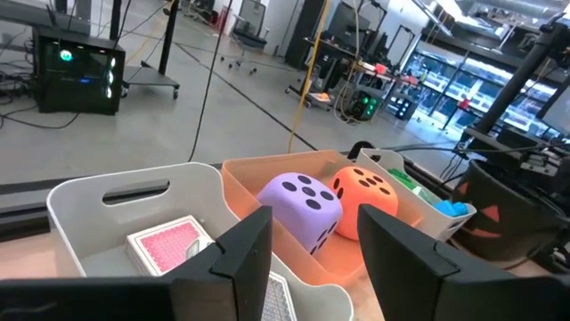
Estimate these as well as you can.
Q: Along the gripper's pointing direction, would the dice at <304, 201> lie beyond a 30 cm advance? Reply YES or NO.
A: NO
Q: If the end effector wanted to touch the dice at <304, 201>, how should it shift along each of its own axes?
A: right by 0.6 cm, down by 8.2 cm, forward by 16.7 cm
